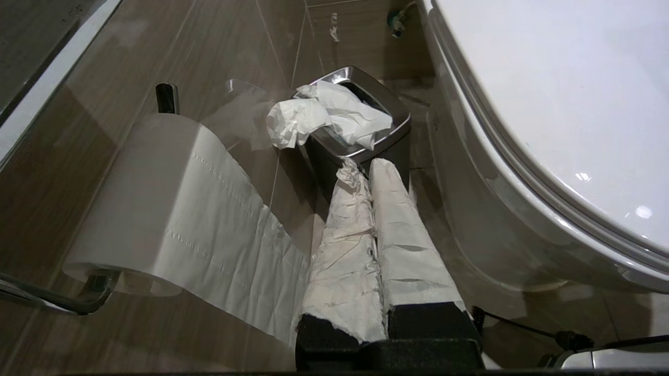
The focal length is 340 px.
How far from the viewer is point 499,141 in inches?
15.16

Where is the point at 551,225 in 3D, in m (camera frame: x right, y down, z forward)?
(0.228, 0.034, 0.351)

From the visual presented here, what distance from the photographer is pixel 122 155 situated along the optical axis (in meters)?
0.194

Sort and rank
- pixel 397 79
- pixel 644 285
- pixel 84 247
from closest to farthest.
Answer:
pixel 84 247 → pixel 644 285 → pixel 397 79

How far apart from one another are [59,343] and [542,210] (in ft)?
1.377

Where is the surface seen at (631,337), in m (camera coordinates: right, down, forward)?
(0.534, 0.258, 0.600)

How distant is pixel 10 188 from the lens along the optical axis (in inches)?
7.25

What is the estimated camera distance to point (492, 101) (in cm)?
39.2

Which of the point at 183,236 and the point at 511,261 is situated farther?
the point at 511,261

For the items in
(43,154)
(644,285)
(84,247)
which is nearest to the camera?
(84,247)

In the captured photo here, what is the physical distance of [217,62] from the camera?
409mm

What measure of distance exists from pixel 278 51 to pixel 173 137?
0.513 metres

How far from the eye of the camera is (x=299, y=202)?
0.757 m

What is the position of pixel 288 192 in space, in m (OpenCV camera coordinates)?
(-0.092, -0.001, 0.677)

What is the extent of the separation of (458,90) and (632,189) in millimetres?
232

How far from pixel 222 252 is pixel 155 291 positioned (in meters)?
0.046

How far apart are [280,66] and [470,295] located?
610 mm

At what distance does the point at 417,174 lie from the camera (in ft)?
2.938

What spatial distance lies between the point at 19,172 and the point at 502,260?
659mm

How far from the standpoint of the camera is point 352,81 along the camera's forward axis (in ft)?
2.315

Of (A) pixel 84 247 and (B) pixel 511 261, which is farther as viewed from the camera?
(B) pixel 511 261

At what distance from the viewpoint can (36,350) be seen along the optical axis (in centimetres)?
19.6

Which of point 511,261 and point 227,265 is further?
point 511,261
